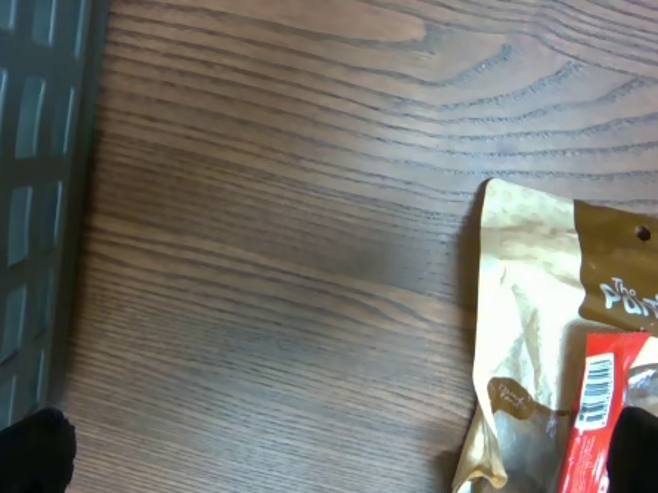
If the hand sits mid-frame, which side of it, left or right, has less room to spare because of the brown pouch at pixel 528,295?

right

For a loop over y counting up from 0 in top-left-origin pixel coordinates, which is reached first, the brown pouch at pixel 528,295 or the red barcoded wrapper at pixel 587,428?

the brown pouch

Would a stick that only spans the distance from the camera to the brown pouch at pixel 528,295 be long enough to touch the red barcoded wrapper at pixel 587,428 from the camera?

yes

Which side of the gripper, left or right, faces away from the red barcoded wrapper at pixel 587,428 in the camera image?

left

